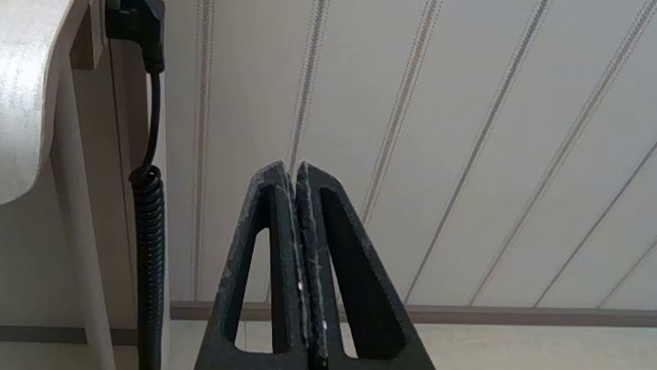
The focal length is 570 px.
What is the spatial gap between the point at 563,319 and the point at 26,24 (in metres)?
1.08

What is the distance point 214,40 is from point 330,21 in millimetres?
126

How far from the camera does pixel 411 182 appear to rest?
81.1cm

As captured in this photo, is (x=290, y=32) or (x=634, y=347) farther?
(x=634, y=347)

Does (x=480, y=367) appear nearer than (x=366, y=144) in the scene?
No

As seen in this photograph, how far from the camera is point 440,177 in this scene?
31.88 inches

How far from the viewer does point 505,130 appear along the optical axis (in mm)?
763

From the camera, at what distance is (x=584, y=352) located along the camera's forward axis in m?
1.10

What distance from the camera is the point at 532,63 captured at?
69.4 centimetres

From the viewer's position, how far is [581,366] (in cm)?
107.6

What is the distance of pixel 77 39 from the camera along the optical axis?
0.29 m

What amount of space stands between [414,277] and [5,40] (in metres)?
0.83

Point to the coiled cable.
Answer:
(148, 250)

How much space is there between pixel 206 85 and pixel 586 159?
524mm

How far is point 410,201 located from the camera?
0.84 m

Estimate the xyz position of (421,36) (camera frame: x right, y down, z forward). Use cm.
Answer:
(9.8, -16.2, 64.4)

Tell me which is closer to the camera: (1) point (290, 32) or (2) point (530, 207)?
(1) point (290, 32)

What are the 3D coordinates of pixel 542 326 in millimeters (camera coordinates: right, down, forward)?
(396, 266, 1122)
